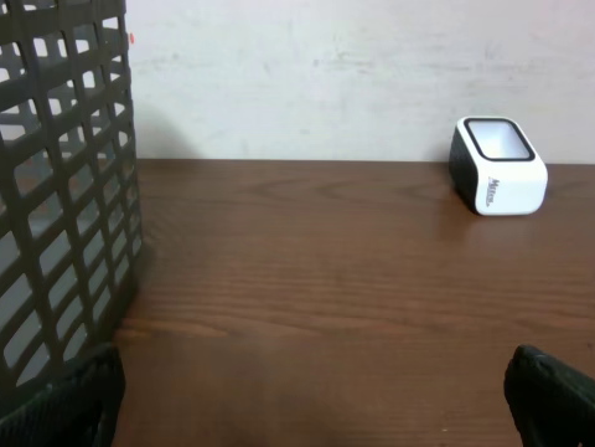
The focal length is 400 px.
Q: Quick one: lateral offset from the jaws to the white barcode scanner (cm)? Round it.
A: Lining my fingers up with the white barcode scanner takes a sideways move of 21 centimeters right.
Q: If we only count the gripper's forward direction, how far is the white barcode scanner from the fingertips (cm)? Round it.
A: The along-axis distance from the fingertips to the white barcode scanner works out to 38 centimeters.
